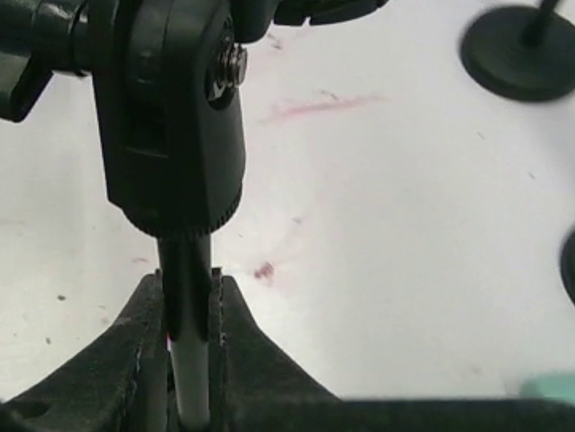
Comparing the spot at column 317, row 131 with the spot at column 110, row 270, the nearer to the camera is the spot at column 110, row 270.
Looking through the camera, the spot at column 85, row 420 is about 68 millimetres away.
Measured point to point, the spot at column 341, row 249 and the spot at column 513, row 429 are 431 millimetres apart.
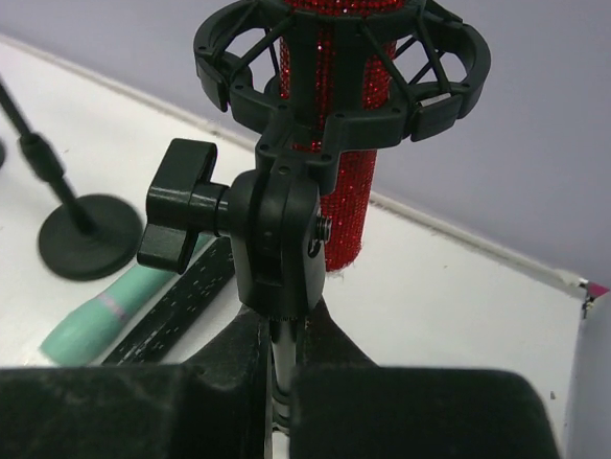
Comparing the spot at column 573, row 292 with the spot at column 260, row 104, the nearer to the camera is the spot at column 260, row 104.
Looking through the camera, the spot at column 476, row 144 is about 422 millimetres away.
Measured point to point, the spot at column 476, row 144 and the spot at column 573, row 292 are 218 millimetres apart.
